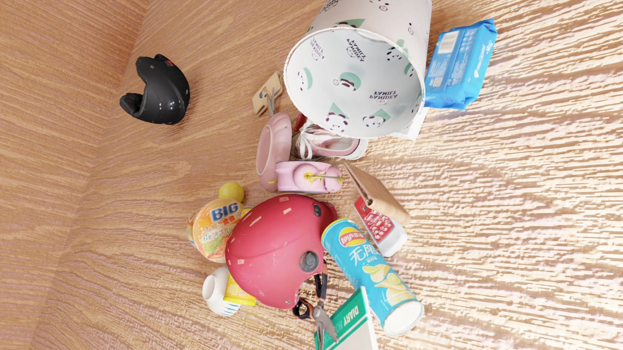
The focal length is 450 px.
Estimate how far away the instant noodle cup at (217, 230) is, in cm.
108.4
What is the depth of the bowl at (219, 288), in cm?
104.7
